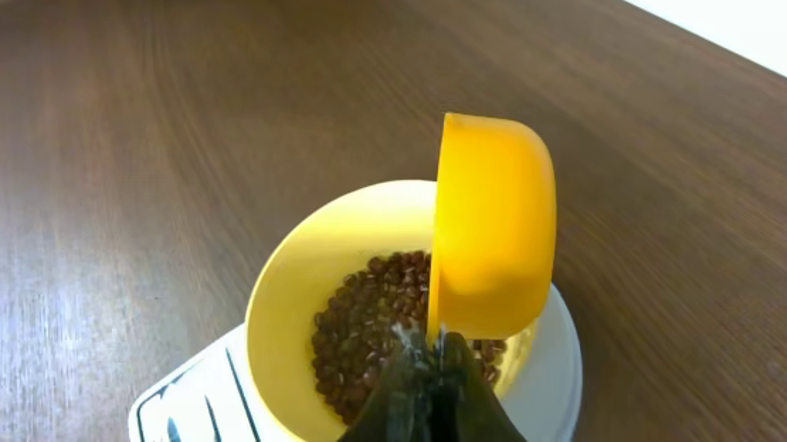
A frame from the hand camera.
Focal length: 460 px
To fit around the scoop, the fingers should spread 30 mm.
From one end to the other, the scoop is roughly 59 mm.
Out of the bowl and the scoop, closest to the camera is the scoop.
